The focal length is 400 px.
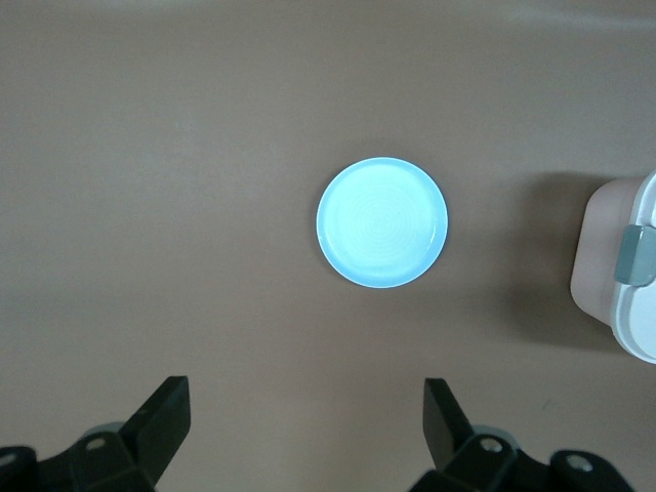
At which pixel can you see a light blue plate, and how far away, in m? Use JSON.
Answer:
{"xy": [380, 220], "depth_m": 0.578}

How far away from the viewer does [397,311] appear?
0.60m

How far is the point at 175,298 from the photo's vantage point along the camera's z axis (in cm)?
60.5

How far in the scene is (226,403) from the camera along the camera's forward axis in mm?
624

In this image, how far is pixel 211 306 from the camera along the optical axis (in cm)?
60.5

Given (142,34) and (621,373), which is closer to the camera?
(142,34)

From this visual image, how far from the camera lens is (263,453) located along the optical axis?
0.63 meters

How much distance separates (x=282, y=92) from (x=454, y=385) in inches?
20.00

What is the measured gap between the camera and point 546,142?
1.851 feet

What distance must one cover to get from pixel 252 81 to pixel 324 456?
583 mm

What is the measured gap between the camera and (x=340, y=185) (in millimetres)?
571

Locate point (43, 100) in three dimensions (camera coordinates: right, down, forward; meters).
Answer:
(-0.419, -0.217, 0.573)

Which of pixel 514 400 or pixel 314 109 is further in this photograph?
pixel 514 400

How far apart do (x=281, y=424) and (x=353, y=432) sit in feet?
0.37

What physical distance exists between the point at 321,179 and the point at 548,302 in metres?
0.39

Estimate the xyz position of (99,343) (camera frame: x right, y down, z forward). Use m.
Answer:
(-0.362, 0.146, 0.616)

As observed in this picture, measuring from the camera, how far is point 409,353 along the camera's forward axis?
0.61 metres

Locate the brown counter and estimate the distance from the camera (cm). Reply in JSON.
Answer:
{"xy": [154, 154], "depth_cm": 57.9}
